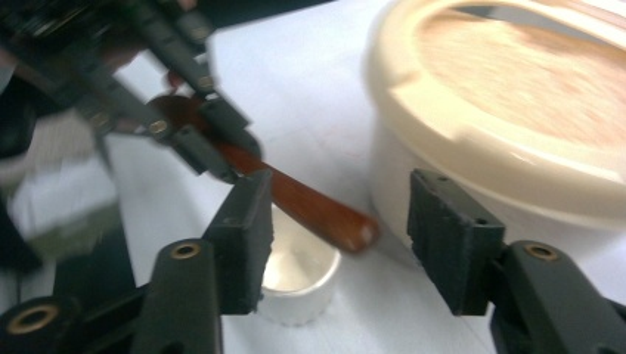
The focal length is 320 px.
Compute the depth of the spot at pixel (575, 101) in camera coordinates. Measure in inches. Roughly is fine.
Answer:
7 in
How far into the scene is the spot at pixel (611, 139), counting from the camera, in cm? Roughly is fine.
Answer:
16 cm
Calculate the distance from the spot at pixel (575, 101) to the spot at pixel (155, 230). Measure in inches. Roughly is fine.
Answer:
12 in
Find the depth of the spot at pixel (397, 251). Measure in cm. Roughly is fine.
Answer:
26 cm
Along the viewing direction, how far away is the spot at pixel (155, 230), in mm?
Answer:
275 mm
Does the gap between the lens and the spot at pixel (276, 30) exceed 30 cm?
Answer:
yes
